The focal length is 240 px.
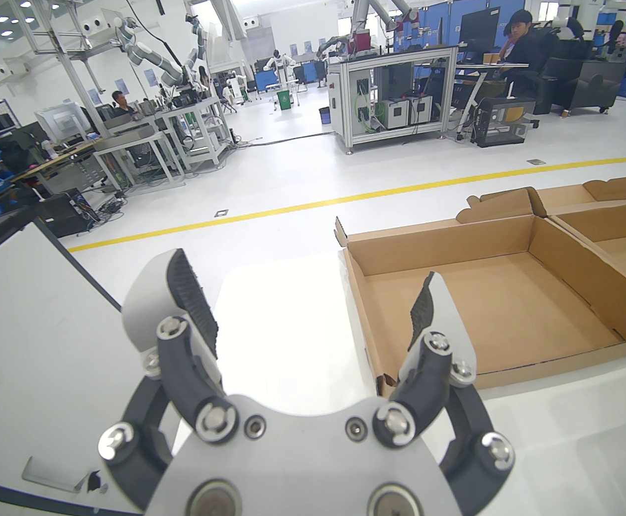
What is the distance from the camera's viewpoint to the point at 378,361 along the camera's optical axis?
233 millimetres

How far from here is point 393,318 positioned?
34.4 centimetres

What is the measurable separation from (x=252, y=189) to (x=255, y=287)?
94.23 inches

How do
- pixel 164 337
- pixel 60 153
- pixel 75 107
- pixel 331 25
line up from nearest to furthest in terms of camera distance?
pixel 164 337 < pixel 60 153 < pixel 75 107 < pixel 331 25

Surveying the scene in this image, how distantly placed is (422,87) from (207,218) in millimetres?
3336

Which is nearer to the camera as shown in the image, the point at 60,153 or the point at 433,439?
the point at 433,439

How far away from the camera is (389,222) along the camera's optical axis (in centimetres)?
175.2

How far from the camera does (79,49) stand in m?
2.857

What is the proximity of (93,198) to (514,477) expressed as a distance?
462.2 centimetres

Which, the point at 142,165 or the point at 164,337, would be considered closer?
the point at 164,337

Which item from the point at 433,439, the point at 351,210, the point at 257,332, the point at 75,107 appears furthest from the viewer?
the point at 75,107

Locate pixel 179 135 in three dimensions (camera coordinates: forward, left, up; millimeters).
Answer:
(3397, 1967, 1816)

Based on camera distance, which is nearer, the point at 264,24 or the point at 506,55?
the point at 506,55

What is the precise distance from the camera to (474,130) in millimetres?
2681

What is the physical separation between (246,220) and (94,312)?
5.539ft

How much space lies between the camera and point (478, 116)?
100.71 inches

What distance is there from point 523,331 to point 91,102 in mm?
4948

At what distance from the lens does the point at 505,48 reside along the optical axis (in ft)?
7.519

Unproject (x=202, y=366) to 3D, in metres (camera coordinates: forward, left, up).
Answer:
(0.076, 0.036, -0.036)

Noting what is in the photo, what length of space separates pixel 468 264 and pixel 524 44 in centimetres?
370.0

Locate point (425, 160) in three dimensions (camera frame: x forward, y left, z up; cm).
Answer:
(245.2, -115.3, 100.0)

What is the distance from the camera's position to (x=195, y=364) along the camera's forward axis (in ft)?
0.237

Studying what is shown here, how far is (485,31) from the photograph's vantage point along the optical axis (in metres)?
2.155
